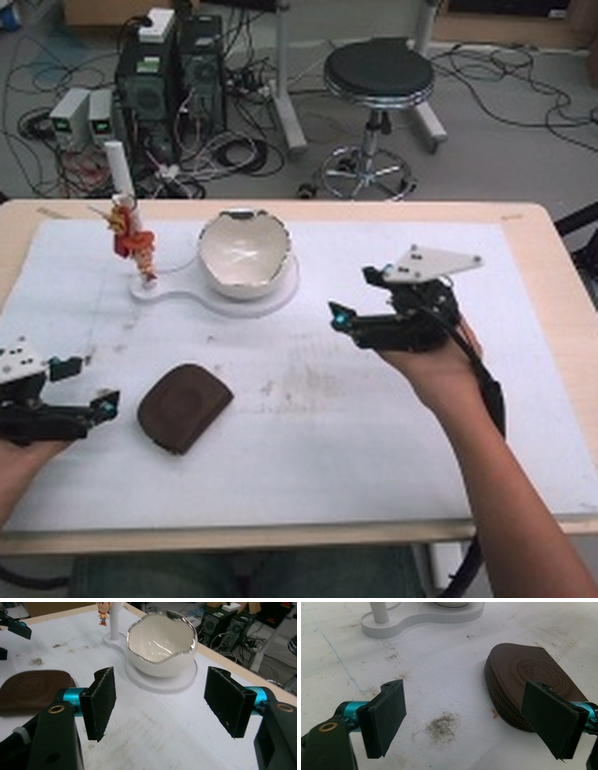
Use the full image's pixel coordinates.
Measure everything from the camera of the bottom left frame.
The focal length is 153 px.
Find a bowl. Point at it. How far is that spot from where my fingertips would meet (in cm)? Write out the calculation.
Where the fingertips would meet: at (160, 694), depth: about 11.2 cm
Bowl: at (161, 644), depth: about 32.9 cm
Ahead = object depth - fingertip depth = 32.9 - 11.2 = 21.7 cm
Right of the fingertips: about 2.0 cm
Down from the fingertips: about -9.6 cm
Total distance = sqrt(ahead^2 + right^2 + down^2) = sqrt(21.7^2 + 2.0^2 + (-9.6)^2) = 23.8 cm
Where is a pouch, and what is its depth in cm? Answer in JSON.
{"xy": [33, 687], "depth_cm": 24.8}
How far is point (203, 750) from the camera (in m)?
0.233
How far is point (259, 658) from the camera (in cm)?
148.1
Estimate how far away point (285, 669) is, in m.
1.539
